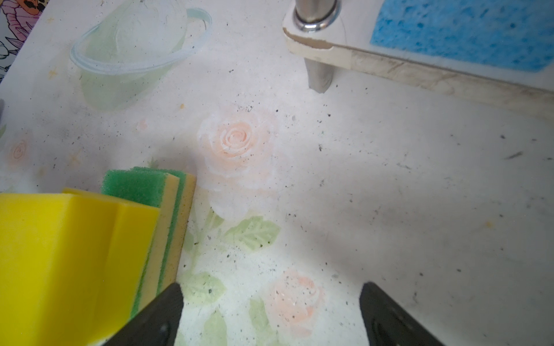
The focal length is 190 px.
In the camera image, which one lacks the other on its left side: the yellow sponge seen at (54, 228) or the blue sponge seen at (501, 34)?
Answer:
the yellow sponge
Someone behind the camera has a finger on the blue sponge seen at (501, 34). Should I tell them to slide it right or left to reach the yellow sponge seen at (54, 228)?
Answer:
left
